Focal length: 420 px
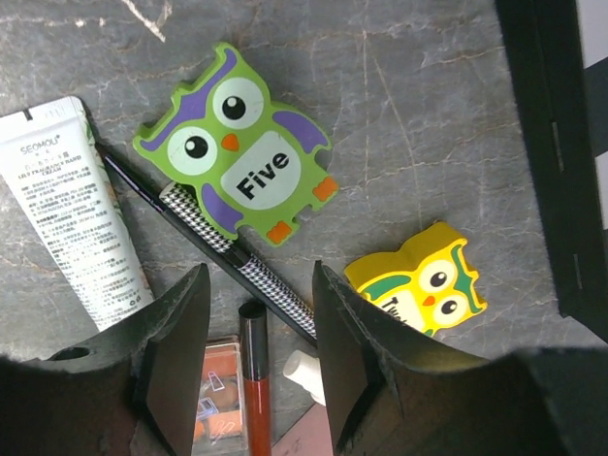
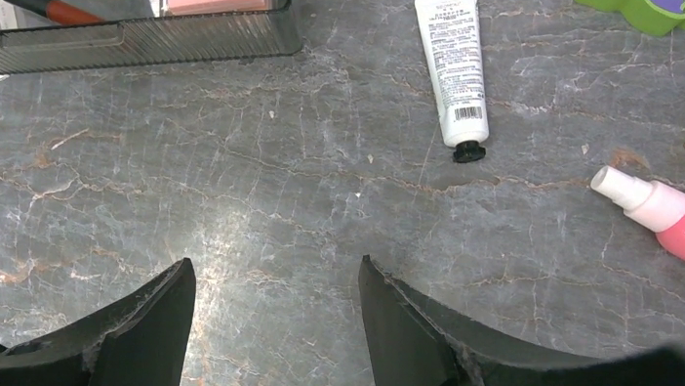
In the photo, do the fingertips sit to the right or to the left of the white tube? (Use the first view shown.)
right
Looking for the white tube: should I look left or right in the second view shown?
right
